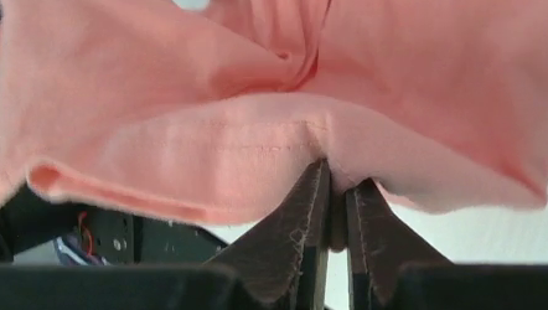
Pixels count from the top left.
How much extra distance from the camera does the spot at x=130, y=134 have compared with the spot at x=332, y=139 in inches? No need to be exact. About 2 inches
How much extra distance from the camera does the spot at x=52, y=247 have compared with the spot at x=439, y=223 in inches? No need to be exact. About 12 inches
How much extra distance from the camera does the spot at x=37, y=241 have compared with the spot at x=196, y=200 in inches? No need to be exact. About 11 inches
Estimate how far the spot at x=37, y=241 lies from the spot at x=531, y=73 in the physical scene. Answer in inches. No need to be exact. About 16 inches
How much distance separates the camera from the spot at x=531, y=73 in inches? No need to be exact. About 7 inches
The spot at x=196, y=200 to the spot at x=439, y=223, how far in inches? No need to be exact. About 5 inches
